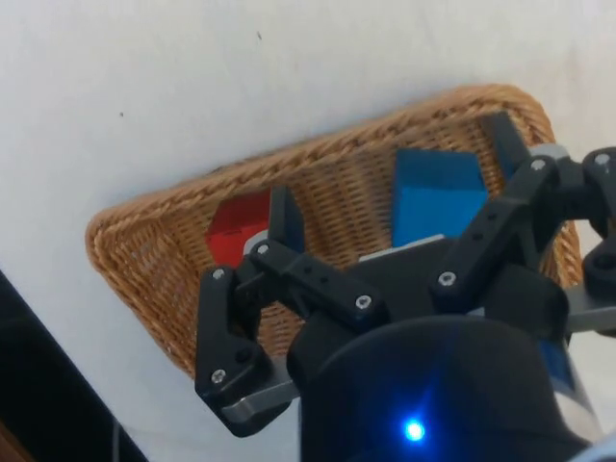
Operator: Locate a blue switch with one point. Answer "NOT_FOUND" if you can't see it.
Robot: NOT_FOUND
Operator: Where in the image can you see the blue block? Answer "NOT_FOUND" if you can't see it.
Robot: x=435, y=197
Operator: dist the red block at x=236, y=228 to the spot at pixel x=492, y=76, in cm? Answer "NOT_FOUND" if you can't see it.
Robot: About 18.3cm.
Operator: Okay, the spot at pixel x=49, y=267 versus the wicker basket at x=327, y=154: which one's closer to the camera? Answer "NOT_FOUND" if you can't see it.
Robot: The wicker basket at x=327, y=154.
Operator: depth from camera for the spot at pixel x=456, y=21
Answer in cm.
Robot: About 34.4cm.
